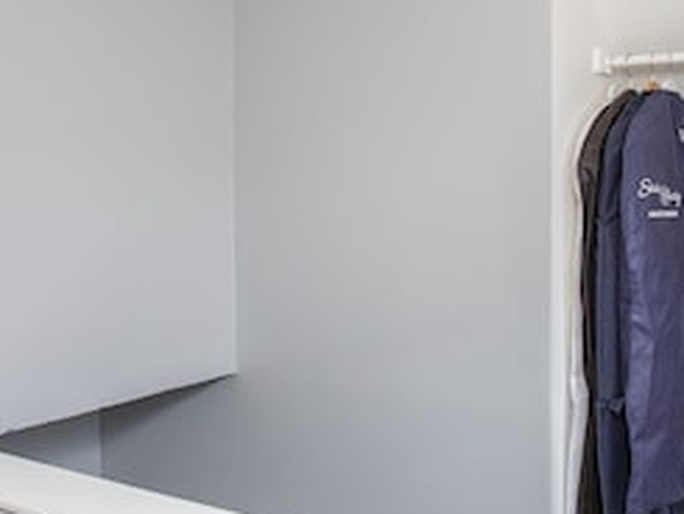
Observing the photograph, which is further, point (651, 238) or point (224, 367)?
point (224, 367)

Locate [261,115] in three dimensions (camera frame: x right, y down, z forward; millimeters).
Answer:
(-217, -381, 2548)

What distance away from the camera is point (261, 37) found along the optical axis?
253 centimetres

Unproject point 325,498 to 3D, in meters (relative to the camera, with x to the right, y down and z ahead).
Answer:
(-0.04, 0.61, 2.51)

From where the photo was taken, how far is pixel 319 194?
246 cm

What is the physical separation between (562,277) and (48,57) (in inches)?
48.9

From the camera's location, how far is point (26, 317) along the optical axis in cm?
211

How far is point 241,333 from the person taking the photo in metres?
2.64

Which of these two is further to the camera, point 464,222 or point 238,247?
point 238,247

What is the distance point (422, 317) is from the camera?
2.30 meters

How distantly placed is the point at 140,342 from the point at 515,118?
3.48ft

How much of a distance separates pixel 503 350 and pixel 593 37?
779mm

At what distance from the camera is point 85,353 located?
226 cm

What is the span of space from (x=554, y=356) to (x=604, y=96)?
2.19ft

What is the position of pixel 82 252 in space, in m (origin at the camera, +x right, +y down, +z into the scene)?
(-0.60, -0.01, 2.23)

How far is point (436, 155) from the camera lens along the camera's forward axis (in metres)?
2.25

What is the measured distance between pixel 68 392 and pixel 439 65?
1.15m

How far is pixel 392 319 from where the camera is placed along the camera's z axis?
7.73ft

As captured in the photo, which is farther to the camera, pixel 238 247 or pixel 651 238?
pixel 238 247

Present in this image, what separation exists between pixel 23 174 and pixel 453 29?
1022 mm

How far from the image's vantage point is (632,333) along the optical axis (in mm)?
1964
